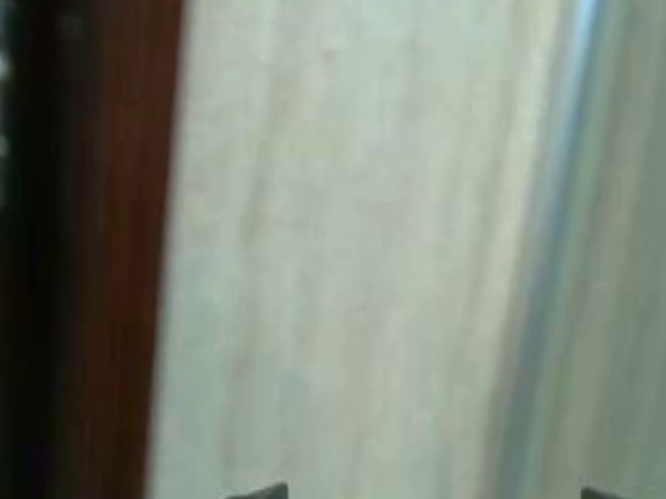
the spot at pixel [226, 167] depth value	0.611m
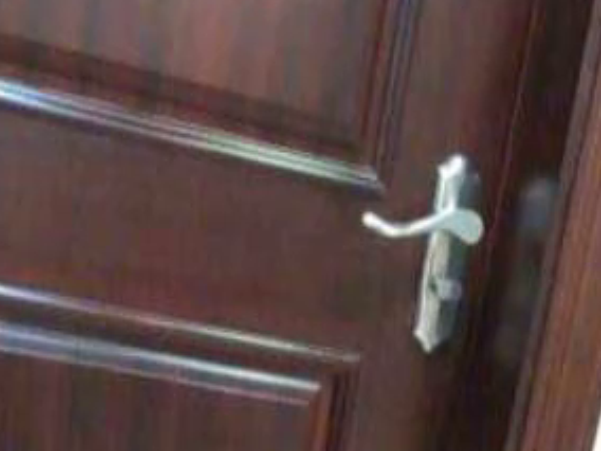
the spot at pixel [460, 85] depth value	0.719m
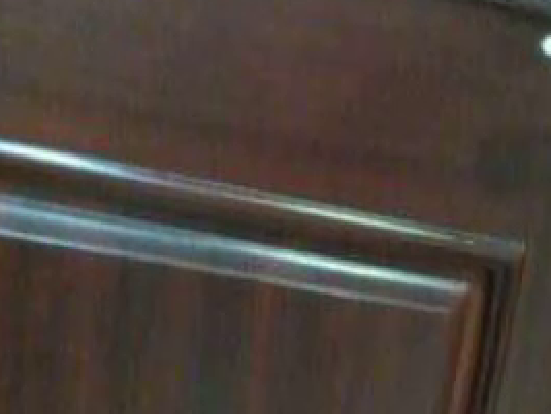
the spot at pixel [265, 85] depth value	0.463m
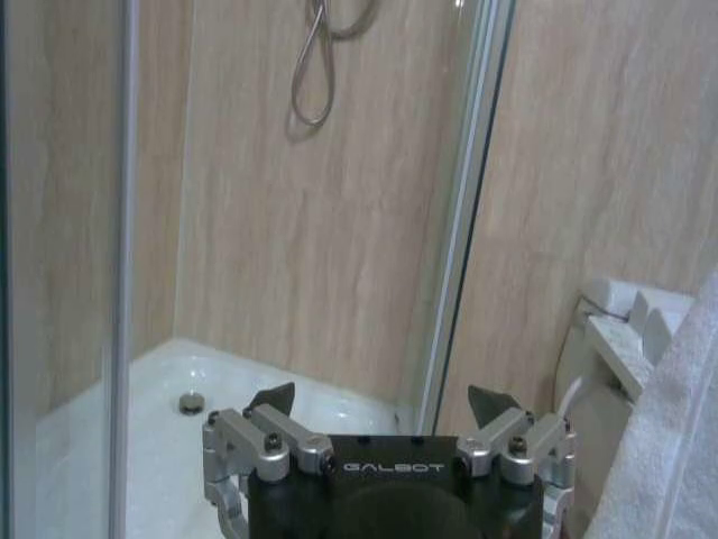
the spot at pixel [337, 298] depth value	1.152m
